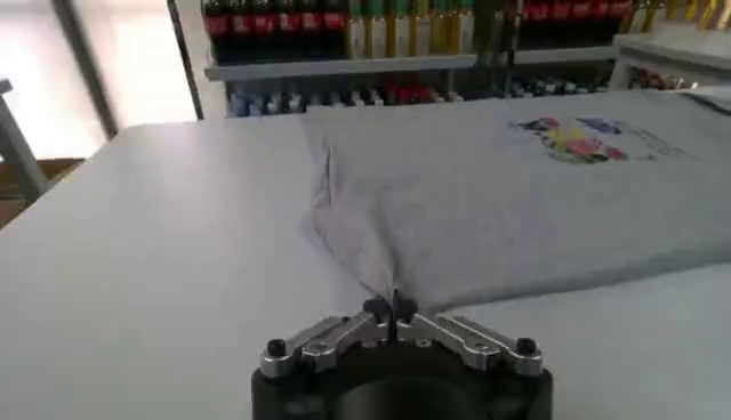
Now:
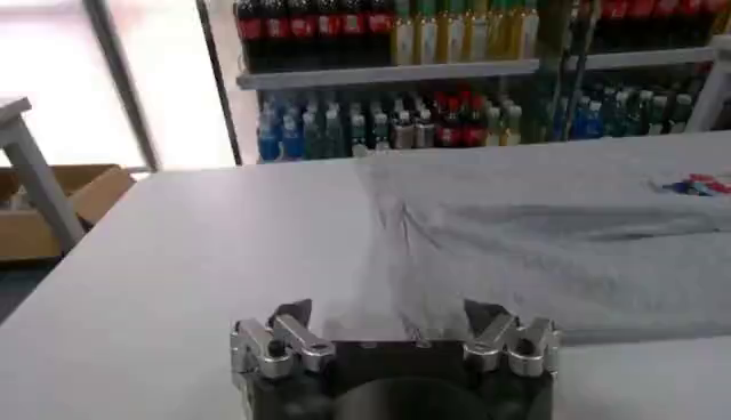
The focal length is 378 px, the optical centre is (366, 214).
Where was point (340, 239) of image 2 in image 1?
[280, 157]
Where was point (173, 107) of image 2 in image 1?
[142, 103]
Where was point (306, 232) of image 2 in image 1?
[256, 154]
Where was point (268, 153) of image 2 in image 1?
hidden
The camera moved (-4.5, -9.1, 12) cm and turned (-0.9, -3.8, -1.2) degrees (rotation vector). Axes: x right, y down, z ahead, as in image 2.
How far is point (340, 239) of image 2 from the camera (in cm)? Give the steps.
Same point in image 1: (280, 157)
Lens distortion: small
Without the rotation = (280, 157) rotated by (0.9, 3.8, 1.2) degrees = (307, 150)
Shift in y = 150 − 239 = -89 px
Pixels from centre = 150 − 214 = -64 px
Depth = (focal length × move down − pixels from centre × move ahead) ÷ shift = (378 × (-9.1) − (-64) × 12) ÷ (-89) = (-3439.8 − (-768)) ÷ (-89) = -2671.8 ÷ (-89) = 30.0 cm
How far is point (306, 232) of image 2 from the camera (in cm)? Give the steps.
Same point in image 1: (256, 154)
Lens distortion: small
Without the rotation = (256, 154) rotated by (0.9, 3.8, 1.2) degrees = (284, 147)
Shift in y = 147 − 232 = -85 px
Pixels from centre = 147 − 214 = -67 px
Depth = (focal length × move down − pixels from centre × move ahead) ÷ shift = (378 × (-9.1) − (-67) × 12) ÷ (-85) = (-3439.8 − (-804)) ÷ (-85) = -2635.8 ÷ (-85) = 31.0 cm
